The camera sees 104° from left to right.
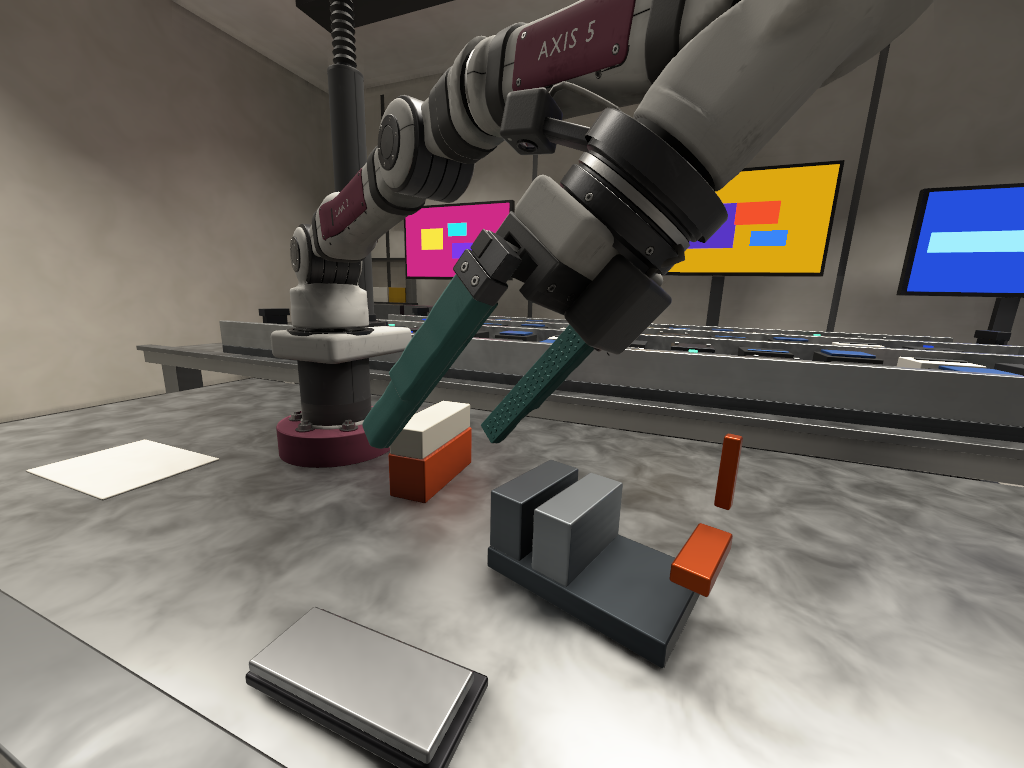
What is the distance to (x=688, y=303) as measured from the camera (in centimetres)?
403.1

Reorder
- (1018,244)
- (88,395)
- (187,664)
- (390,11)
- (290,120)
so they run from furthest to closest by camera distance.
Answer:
(290,120) → (390,11) → (88,395) → (1018,244) → (187,664)

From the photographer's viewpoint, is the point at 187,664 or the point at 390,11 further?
the point at 390,11

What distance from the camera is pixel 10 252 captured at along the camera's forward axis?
110.57 inches

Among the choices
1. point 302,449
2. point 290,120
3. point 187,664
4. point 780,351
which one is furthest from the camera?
point 290,120

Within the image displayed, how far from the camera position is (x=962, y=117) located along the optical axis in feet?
10.10

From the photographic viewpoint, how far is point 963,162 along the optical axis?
312.2cm

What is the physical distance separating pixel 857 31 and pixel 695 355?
0.83 metres

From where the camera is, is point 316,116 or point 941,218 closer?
point 941,218

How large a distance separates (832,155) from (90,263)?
6184 mm

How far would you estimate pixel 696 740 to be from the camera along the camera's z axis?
0.737 ft

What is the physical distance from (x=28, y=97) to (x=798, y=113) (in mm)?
5908

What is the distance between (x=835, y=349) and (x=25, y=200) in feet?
16.01

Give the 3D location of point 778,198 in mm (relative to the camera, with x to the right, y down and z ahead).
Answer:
(2157, -1501, 3233)

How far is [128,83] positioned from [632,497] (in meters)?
5.07

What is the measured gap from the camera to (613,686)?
255 millimetres

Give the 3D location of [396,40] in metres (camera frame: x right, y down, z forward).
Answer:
(-1.148, -3.415, 3.972)

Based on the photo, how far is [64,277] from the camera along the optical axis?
3.07 metres

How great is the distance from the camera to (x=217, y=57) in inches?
152.68

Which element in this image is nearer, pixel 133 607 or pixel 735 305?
pixel 133 607

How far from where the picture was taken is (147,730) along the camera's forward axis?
8.09 inches

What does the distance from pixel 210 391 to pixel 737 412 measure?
3.940 feet

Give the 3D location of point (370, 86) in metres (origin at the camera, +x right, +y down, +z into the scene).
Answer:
(-1.725, -3.626, 4.870)
